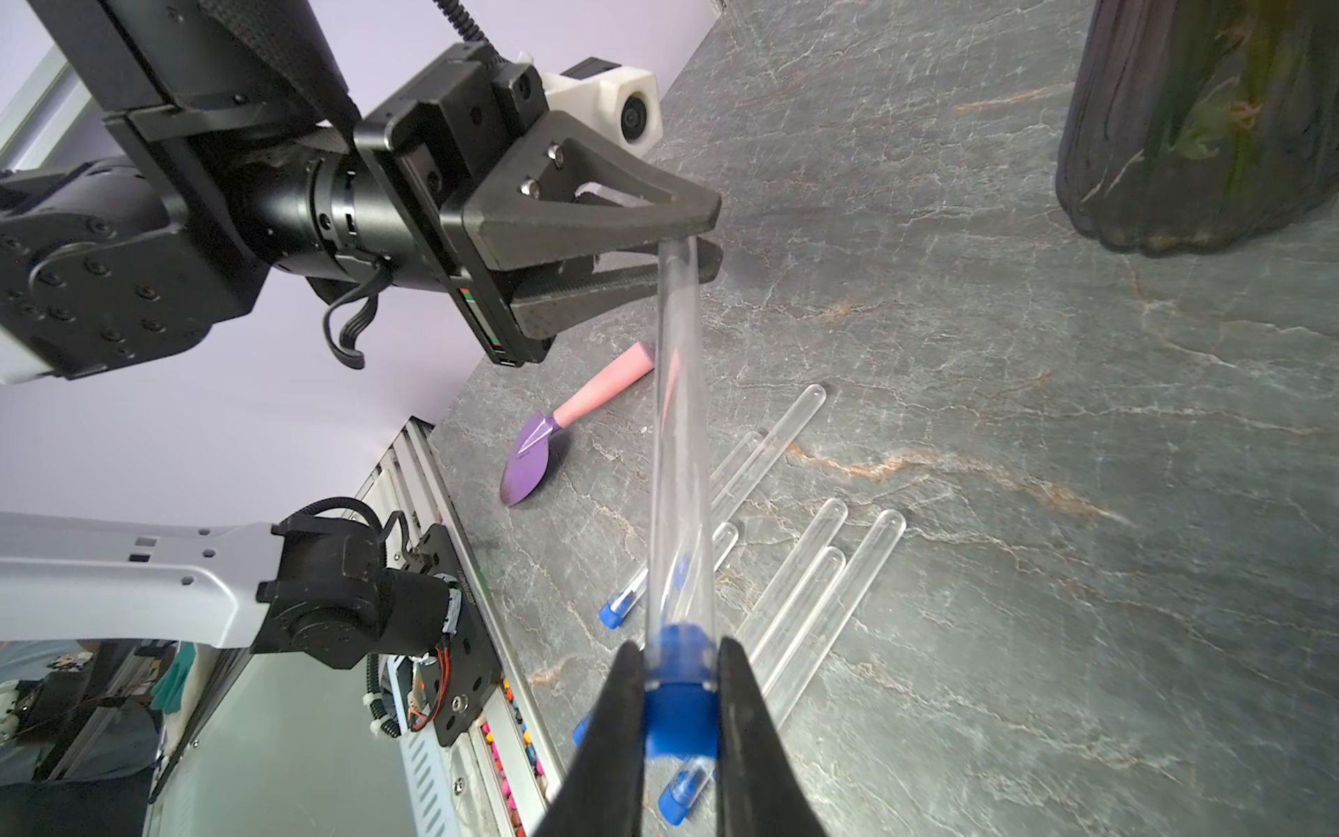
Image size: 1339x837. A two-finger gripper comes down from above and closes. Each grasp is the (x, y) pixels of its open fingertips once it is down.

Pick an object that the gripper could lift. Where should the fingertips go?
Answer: [[600, 589], [644, 632]]

